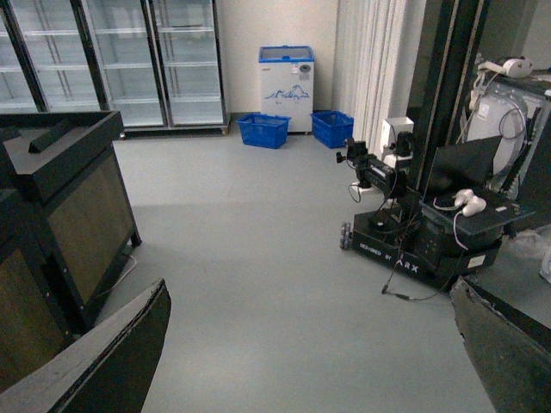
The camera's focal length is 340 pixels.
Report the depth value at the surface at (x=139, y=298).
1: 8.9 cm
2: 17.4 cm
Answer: 1
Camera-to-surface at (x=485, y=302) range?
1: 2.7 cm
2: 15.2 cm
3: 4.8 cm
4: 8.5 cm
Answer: 4
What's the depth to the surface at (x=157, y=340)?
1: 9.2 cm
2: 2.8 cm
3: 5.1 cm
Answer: 1
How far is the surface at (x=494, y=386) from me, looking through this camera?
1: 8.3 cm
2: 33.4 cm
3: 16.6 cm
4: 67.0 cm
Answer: 1
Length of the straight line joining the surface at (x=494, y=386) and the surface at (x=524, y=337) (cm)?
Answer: 1.8 cm
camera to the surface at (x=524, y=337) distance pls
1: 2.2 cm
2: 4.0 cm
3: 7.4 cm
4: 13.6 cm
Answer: 3
